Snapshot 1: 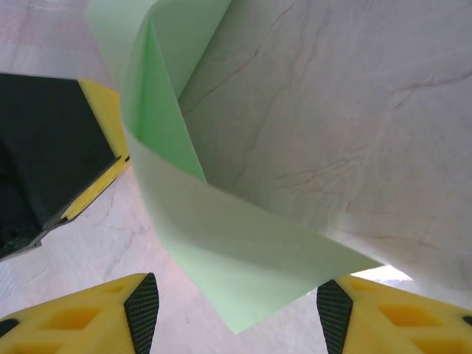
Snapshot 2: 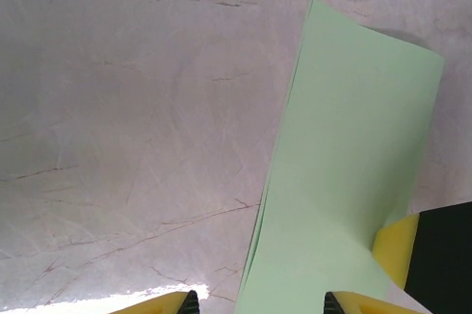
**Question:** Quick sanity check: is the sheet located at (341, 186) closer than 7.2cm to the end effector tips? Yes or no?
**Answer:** no

